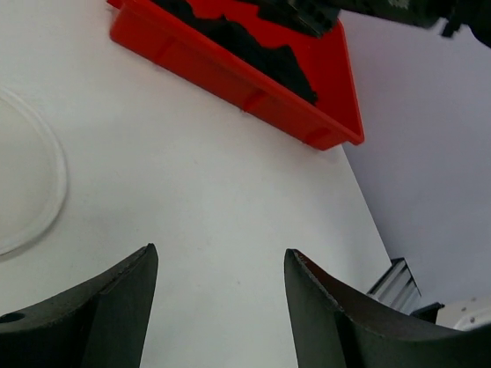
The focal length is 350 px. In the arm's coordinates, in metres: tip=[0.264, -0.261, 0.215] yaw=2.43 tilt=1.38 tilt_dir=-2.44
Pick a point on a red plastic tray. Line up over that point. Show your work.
Red plastic tray: at (143, 28)
Where the gripper would land: (70, 310)
Error right in the image ≈ -0.004 m
Error up in the image ≈ 0.292 m
Image right, in the arm's axes = (cos(yaw), sin(yaw)) = (cos(2.43), sin(2.43)) = (-0.757, 0.653)
Image up, in the arm's axes = (-sin(yaw), cos(yaw)) = (-0.653, -0.757)
Move = error right * image right + error up * image up = -0.004 * (-0.757, 0.653) + 0.292 * (-0.653, -0.757) = (-0.188, -0.224) m
Goal = tip + move = (0.264, -0.261) + (-0.188, -0.224) = (0.076, -0.485) m
Distance to move = sqrt((-0.188)^2 + (-0.224)^2) = 0.292 m
Lined up before moving (within 0.02 m)? 0.292 >= 0.02, so no
